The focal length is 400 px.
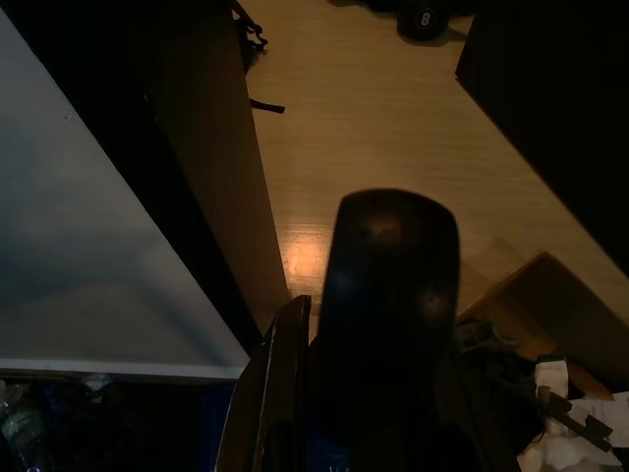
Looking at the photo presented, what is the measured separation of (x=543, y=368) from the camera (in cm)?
60.1

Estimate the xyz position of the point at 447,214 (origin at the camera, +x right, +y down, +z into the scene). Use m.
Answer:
(0.022, -0.002, 0.064)

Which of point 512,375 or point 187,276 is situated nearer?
point 187,276

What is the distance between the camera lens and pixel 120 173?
172 millimetres

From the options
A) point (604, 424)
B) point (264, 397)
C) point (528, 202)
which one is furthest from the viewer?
point (528, 202)

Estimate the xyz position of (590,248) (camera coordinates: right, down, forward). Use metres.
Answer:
(0.566, 0.037, 0.805)

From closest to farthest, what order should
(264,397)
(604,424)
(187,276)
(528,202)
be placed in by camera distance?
1. (264,397)
2. (187,276)
3. (604,424)
4. (528,202)

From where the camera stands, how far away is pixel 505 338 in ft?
2.171

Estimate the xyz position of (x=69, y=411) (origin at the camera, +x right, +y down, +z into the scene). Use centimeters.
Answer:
(-36.7, 27.3, 59.4)

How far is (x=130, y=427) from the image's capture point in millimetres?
584

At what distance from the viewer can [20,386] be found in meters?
0.604

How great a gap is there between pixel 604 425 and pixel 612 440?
0.024m

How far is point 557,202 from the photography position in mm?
848

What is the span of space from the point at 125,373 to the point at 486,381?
543mm

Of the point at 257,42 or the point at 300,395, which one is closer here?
the point at 300,395

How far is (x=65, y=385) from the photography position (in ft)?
2.007

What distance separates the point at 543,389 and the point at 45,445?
0.724 metres

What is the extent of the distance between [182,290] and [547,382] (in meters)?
0.566

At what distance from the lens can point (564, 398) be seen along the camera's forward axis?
0.561 metres

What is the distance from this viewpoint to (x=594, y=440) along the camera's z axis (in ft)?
1.737

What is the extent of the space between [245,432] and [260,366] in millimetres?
13

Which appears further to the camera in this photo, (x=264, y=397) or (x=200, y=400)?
(x=200, y=400)

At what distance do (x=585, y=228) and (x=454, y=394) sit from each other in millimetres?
928
